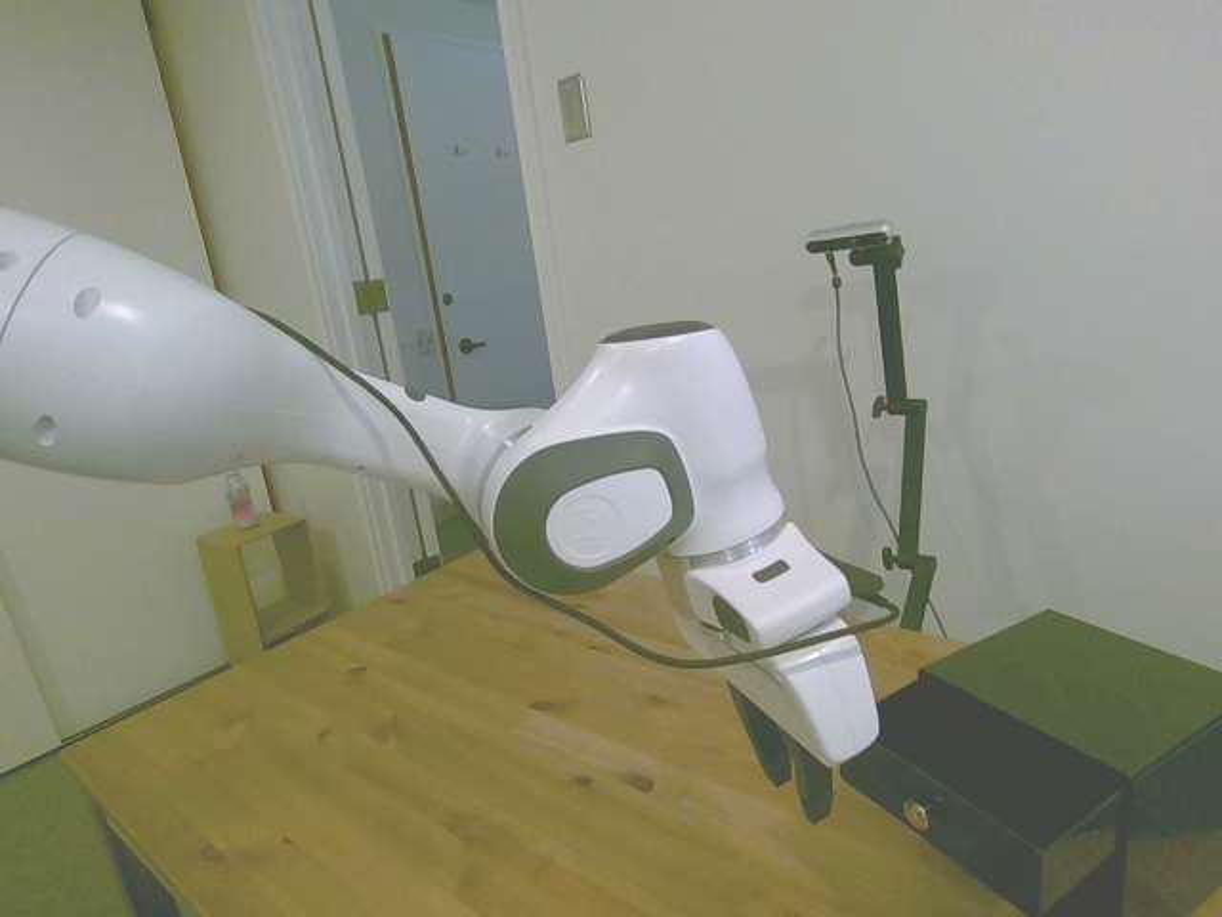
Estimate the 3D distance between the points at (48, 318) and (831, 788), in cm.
49.9
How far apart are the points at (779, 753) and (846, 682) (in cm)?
17.5
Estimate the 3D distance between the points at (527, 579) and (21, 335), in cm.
24.5
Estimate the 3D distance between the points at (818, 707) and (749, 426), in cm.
15.7
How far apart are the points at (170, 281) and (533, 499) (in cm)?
19.3
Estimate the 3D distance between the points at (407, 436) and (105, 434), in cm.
17.7
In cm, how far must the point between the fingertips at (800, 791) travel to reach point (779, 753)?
3.0
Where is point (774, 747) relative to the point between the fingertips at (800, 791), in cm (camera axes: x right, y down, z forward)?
-1.5, -2.5, 1.7
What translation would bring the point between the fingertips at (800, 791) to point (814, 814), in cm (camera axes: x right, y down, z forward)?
-0.1, -0.2, -3.7
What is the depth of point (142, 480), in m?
0.348
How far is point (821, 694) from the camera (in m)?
0.401
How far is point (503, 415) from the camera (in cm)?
49.4
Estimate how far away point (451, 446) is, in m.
0.488
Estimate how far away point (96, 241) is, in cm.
33.1
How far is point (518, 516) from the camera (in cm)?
38.7
